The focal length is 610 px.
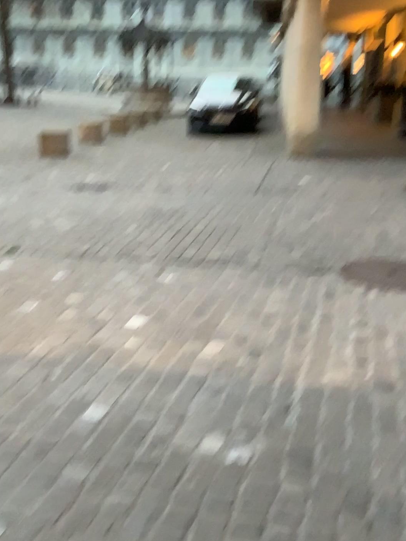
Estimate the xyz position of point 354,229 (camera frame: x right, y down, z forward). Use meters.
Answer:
(1.21, -0.33, 4.84)

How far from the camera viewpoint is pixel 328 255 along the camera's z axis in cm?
442

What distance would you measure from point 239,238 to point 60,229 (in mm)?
1399

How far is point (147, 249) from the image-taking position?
4.51 metres

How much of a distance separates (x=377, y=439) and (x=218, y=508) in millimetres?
726

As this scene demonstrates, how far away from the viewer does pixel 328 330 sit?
3.33 metres

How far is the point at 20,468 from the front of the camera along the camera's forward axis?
2150mm

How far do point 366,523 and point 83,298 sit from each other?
232 centimetres

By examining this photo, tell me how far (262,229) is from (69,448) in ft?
9.52

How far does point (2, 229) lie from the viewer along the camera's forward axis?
189 inches

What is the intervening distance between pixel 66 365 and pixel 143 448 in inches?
33.3

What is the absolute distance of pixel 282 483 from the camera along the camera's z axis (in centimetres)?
206

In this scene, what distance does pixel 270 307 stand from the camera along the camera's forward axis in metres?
3.62

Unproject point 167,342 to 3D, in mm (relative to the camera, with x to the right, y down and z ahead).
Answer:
(-185, 370, 3182)

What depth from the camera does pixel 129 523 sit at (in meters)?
1.87

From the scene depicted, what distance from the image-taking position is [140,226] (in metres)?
4.86

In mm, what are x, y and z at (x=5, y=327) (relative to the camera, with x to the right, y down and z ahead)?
(-1066, 308, 3348)

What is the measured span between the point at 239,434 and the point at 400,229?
3.05 metres
